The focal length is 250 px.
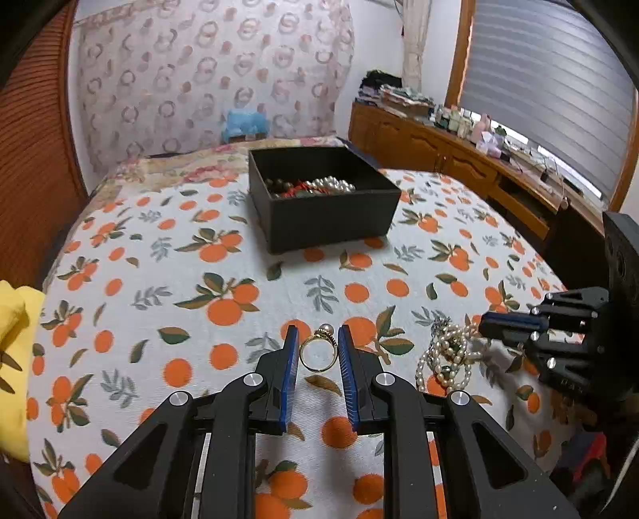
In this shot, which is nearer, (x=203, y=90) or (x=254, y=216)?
(x=254, y=216)

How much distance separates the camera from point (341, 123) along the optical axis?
79.42 inches

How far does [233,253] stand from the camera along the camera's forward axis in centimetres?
21.4

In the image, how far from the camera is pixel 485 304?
20.7 cm

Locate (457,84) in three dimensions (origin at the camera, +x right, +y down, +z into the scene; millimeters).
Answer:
(1097, -1488, 1278)

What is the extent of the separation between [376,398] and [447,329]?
13.6 cm

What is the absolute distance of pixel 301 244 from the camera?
8.71 inches

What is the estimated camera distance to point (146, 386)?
0.119m

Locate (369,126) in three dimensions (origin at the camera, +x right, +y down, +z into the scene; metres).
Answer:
(0.435, -1.260, 1.829)

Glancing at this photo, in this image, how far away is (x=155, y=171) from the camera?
3.178 ft

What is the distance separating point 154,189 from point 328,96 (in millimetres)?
1665

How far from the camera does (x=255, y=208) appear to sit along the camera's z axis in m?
0.263

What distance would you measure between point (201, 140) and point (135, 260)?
196.9cm

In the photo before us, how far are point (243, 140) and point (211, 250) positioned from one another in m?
1.786

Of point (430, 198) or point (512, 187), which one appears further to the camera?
point (512, 187)

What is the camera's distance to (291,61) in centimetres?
143.2

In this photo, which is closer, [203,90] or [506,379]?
[506,379]
